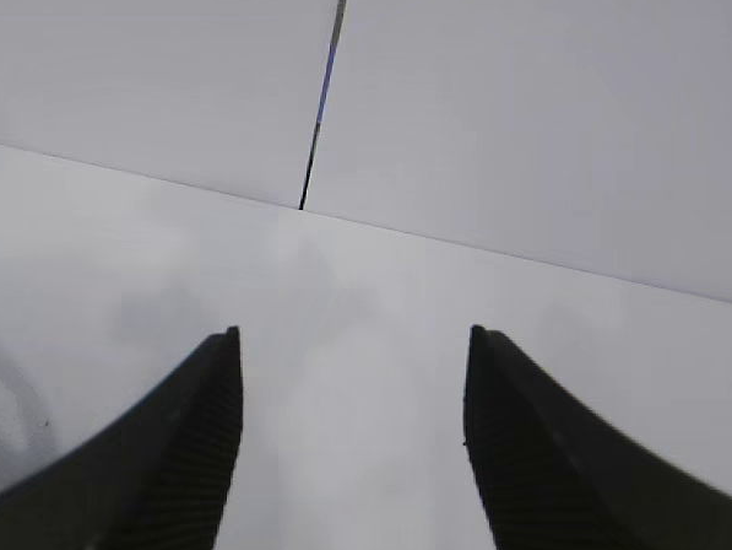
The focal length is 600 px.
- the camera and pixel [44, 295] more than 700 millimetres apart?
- no
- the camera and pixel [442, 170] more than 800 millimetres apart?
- no
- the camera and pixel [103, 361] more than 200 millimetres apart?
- yes
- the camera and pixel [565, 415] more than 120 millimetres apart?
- no
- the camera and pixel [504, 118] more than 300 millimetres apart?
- yes
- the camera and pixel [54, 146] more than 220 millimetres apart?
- yes
